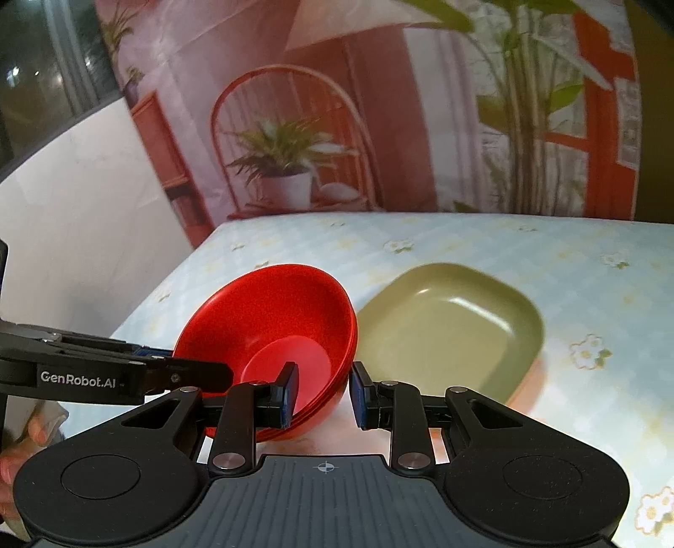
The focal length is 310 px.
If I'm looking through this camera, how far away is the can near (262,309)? not in view
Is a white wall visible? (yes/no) yes
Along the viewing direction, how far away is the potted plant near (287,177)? roughly 27.1 inches
